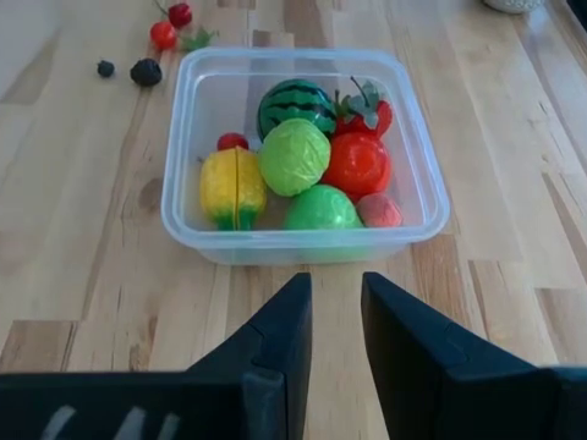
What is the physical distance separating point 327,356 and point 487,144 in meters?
0.256

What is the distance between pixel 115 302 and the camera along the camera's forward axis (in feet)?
0.867

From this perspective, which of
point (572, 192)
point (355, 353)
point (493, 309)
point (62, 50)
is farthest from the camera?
point (62, 50)

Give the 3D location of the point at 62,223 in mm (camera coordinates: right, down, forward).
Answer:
(-169, 2, 293)

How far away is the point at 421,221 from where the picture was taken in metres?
0.245

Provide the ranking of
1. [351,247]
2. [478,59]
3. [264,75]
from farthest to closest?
[478,59]
[264,75]
[351,247]

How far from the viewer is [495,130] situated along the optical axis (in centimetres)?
38.7

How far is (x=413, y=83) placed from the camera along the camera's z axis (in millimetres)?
415

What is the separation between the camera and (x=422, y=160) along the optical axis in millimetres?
267

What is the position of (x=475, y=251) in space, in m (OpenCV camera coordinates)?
(0.142, 0.024, 0.309)

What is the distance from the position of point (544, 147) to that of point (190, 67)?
333 millimetres

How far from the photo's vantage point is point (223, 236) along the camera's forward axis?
0.755 feet

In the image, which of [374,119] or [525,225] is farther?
[525,225]

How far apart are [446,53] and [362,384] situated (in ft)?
1.248

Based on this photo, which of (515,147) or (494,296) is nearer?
(494,296)

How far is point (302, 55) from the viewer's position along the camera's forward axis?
0.314 metres

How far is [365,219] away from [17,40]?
0.389 meters

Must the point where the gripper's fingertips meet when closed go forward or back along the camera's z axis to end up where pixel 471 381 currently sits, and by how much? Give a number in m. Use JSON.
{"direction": "back", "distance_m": 0.059}

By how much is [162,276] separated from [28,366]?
0.092m

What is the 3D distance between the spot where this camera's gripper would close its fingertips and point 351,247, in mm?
132

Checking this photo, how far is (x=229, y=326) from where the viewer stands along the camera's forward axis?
0.857ft

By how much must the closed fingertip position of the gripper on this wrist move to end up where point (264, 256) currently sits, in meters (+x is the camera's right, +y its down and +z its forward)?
(-0.032, 0.005, 0.158)

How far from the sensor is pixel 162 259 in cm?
28.3

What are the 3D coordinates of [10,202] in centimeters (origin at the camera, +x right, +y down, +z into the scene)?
(-21.1, -1.3, 29.9)

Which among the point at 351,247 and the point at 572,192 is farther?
the point at 572,192

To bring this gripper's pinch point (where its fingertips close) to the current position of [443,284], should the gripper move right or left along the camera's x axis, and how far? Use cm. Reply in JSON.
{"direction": "right", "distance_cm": 9.8}

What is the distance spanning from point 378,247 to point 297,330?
174mm
